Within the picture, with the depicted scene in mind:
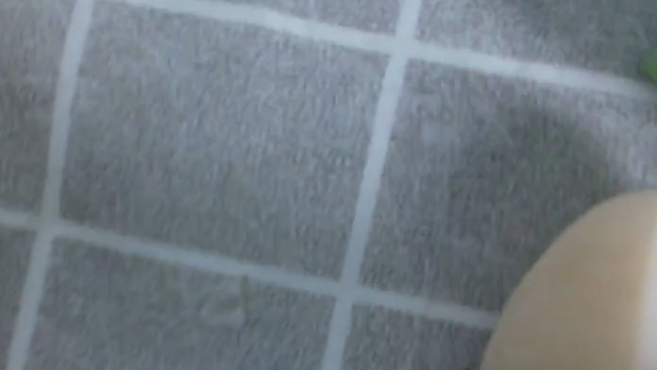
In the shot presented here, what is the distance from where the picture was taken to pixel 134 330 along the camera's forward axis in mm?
137

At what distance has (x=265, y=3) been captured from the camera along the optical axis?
13.9 cm

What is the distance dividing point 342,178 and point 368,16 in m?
0.026

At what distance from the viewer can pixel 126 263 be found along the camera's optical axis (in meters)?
0.137

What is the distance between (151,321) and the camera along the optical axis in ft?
0.451

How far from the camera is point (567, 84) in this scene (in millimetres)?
142

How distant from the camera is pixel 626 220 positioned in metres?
0.121

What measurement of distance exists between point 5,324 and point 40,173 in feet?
0.085

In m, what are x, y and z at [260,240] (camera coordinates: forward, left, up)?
(0.139, 0.011, -0.009)

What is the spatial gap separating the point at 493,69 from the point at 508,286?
0.034 m

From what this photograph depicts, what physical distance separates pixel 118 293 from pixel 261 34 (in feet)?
0.158

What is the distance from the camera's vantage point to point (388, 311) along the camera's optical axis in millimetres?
140

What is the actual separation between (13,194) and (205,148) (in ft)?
0.107

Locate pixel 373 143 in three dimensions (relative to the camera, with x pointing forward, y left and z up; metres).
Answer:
(0.140, -0.007, 0.007)

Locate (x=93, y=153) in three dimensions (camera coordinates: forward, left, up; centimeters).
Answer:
(13.7, 3.8, 0.5)

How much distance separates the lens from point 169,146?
0.453 ft

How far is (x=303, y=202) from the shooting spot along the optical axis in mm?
139

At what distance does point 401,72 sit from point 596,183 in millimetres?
35
